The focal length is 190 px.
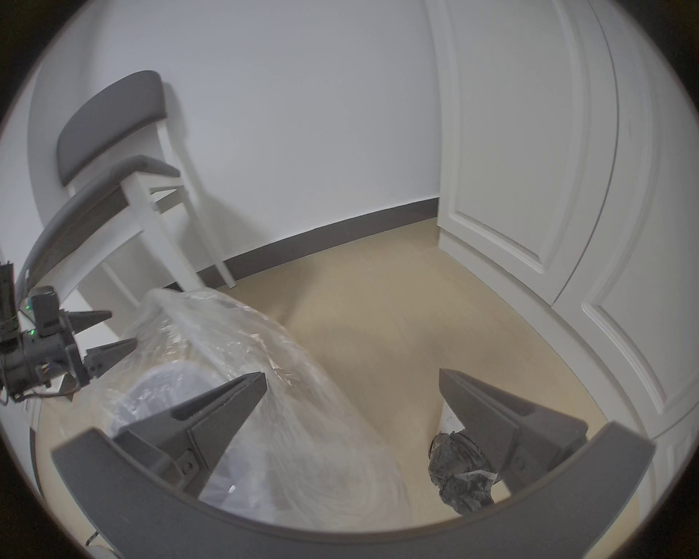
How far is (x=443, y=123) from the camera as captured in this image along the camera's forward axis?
35.9cm

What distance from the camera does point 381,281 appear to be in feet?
1.750

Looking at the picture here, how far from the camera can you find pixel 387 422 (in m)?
0.266

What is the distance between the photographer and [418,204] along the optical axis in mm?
738

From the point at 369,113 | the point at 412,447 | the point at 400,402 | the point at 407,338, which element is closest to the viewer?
the point at 412,447

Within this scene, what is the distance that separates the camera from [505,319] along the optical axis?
36.3 cm

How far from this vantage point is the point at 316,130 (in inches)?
18.48

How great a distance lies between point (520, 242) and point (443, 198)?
0.256 meters

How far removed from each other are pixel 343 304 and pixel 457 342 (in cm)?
28.8

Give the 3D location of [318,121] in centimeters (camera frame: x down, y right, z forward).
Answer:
(-47.3, -9.3, 45.4)

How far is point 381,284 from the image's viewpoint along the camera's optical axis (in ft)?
1.733

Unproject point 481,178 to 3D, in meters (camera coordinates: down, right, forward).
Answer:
(-0.229, 0.297, 0.341)

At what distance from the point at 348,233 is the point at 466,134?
1.655 feet

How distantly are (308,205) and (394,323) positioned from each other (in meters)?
0.468

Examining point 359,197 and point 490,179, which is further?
point 359,197

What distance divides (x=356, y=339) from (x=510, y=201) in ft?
1.444

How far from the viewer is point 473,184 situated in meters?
0.369

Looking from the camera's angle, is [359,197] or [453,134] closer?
[453,134]

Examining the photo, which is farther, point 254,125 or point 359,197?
point 359,197

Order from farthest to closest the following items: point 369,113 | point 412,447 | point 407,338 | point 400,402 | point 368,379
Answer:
point 369,113, point 407,338, point 368,379, point 400,402, point 412,447

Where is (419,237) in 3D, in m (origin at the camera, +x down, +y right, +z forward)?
(-0.163, 0.268, 0.690)

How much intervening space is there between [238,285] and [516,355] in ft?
2.752

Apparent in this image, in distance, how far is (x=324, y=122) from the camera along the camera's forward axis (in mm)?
462
